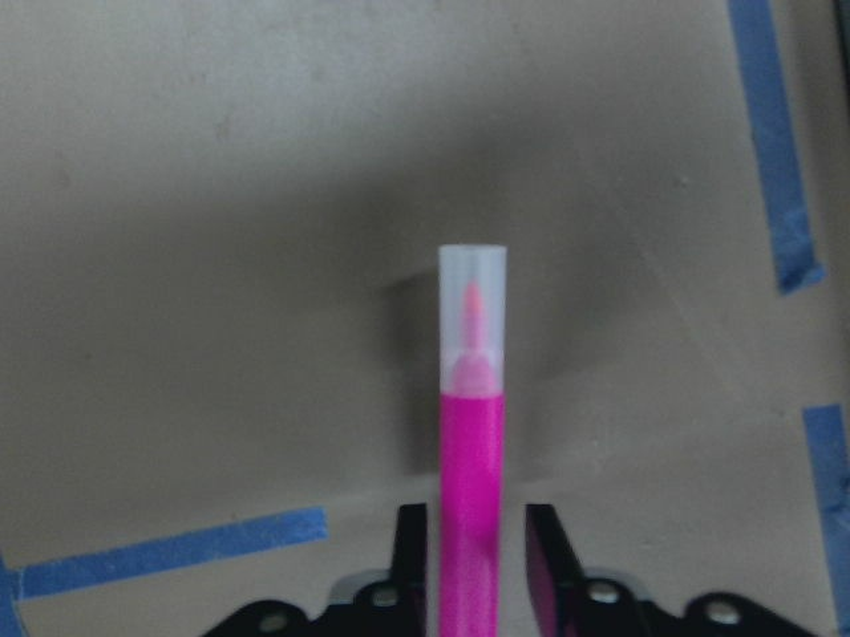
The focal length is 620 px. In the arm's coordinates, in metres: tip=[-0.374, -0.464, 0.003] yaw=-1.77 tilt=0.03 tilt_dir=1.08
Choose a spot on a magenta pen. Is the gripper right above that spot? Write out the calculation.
Magenta pen: at (470, 268)
Going straight down, the gripper lands at: (476, 541)
Gap right in the image ~ 0.000 m
Gap up in the image ~ 0.070 m
Image right, in the arm's axes = (cos(yaw), sin(yaw)) = (cos(-1.77), sin(-1.77)) = (-0.198, -0.980)
Image up, in the arm's axes = (-sin(yaw), cos(yaw)) = (0.980, -0.198)
Move = gap right * image right + gap up * image up = 0.000 * (-0.198, -0.980) + 0.070 * (0.980, -0.198) = (0.069, -0.014) m
Target = tip + move = (-0.374, -0.464) + (0.069, -0.014) = (-0.305, -0.478) m
Length of the move = sqrt(0.069**2 + (-0.014)**2) = 0.070 m
Lined up (within 0.02 m)? 0.070 >= 0.02, so no
